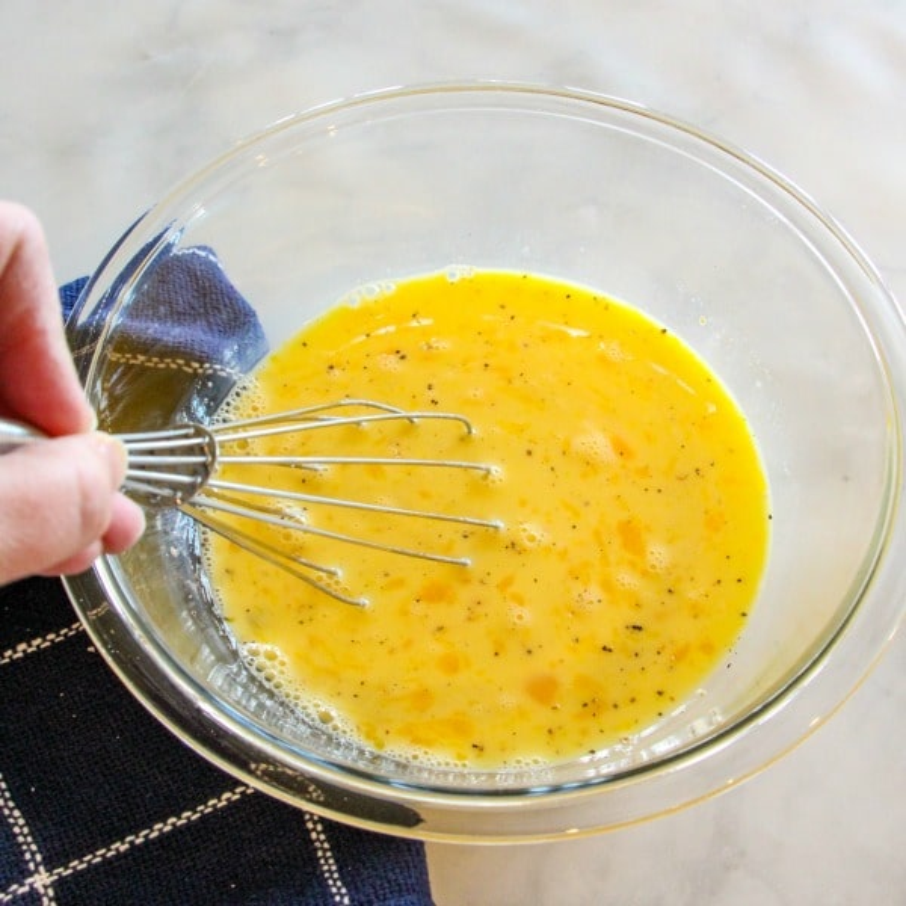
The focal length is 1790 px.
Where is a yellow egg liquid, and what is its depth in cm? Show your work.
Position in the image: (560, 499)
Edges: (225, 612), (755, 449)
Apparent size = √((755 − 225)² + (612 − 449)²) = 554 px
Actual size ≈ 13.3 cm
Distance = focal length × actual size ÷ apparent size = 1790 × 13.3 ÷ 554 = 43.0 cm
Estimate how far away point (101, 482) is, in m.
0.323
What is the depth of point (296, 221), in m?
0.455
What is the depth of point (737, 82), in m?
0.479
